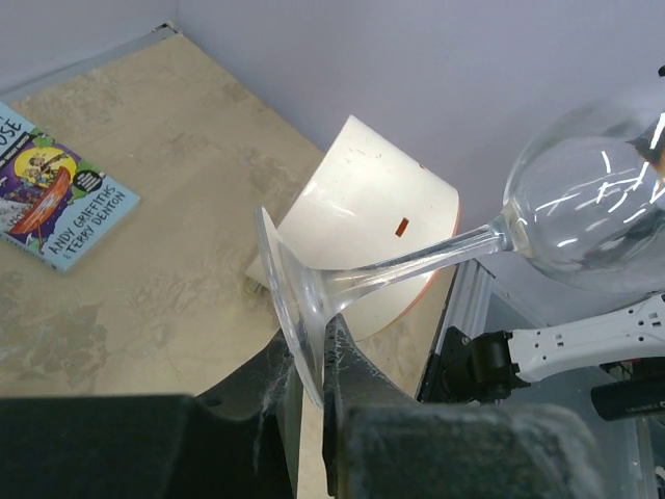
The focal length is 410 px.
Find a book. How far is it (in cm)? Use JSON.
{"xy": [60, 203], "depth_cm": 47.7}
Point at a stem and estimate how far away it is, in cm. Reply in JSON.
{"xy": [347, 286], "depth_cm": 13.3}
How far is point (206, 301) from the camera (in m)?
0.534
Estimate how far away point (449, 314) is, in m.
0.755
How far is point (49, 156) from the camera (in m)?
0.492
